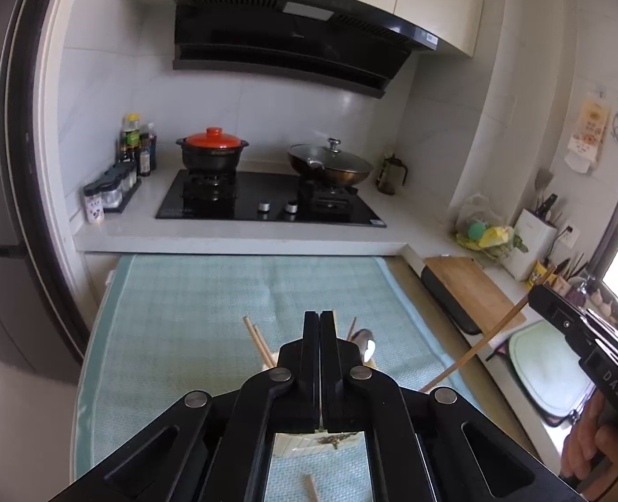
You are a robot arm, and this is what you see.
What distance separates the spot at pixel <514, 176> from the camera? Reply in plain English. -> I'd say 80.6 centimeters.
What's the depth to the spot at pixel <468, 114>? Reply in plain English. -> It's roughly 80.2 centimeters from the lens.
Is the spot at pixel <489, 156> more in the foreground than the spot at pixel <307, 115>? -> Yes.
